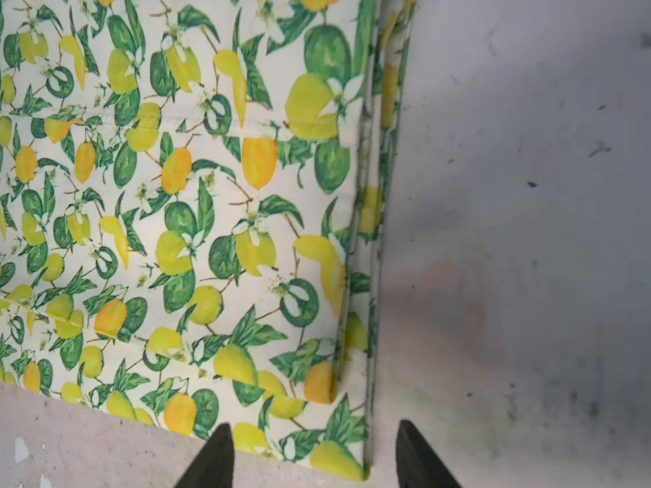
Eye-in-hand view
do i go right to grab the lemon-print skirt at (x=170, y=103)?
No.
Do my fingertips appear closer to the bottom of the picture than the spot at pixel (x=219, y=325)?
Yes.
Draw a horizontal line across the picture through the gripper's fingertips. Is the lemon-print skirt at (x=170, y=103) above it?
Yes.
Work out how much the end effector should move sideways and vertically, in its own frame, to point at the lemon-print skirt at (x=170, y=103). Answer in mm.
67 to the left, 78 up
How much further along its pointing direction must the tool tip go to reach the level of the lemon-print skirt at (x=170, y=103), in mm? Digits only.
114
